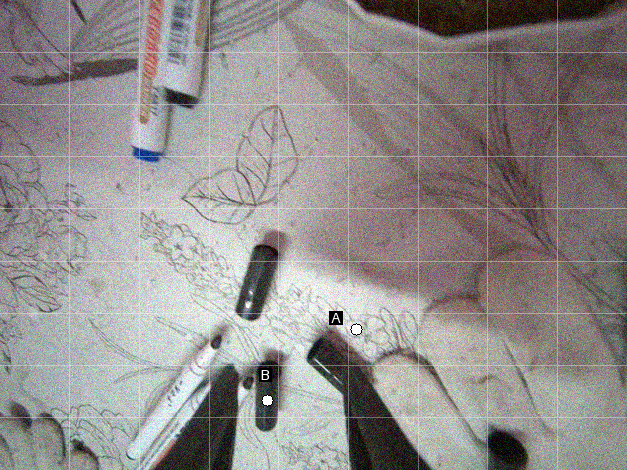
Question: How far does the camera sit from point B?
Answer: Roughly 142mm from the viewpoint.

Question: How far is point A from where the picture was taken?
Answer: 135mm from the camera.

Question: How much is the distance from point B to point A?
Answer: The distance is about 60mm.

